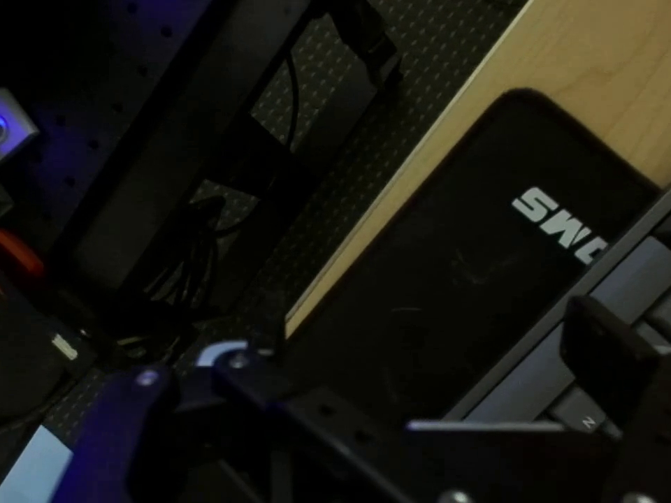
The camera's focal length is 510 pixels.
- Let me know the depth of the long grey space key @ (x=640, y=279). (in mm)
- 214 millimetres from the camera.
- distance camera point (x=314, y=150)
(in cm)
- 102.4 centimetres from the camera.
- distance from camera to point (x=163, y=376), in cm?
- I'd estimate 10.6 centimetres.
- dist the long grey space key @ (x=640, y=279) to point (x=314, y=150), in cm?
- About 85.4 centimetres.
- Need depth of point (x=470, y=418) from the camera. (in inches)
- Point (x=470, y=418) sits about 9.1 inches away.
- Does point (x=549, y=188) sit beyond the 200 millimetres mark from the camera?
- yes
